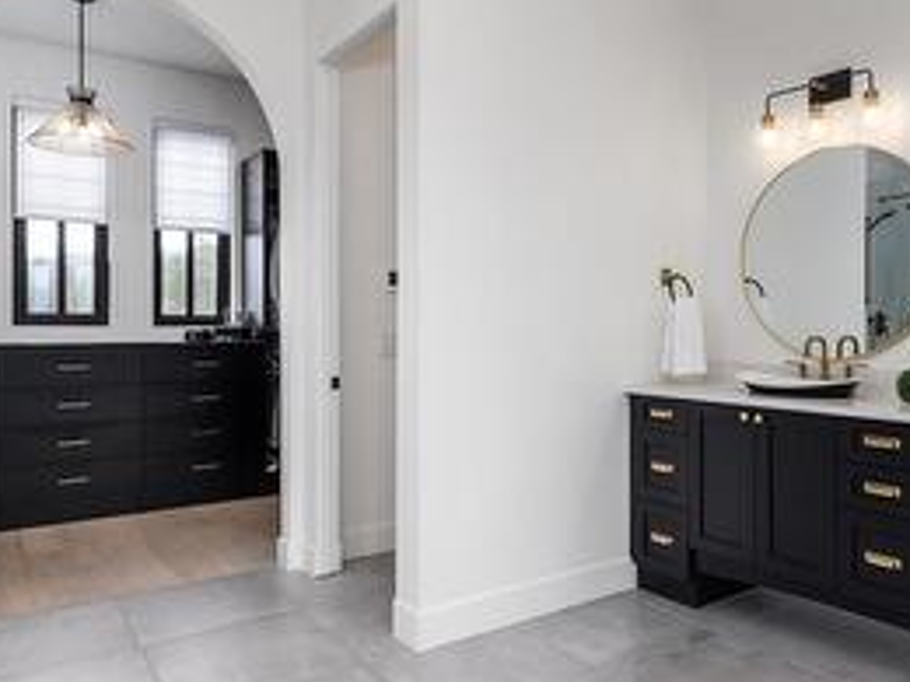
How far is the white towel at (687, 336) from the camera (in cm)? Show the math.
Edge pixels: (684, 295), (684, 378)
Real size ≈ 37.4 cm
Size in pixels = 378 - 295 = 83 px
Focal length ≈ 760 px
Distance = focal length × real size / size in pixels = 760 × 37.4 / 83 = 342.5 cm
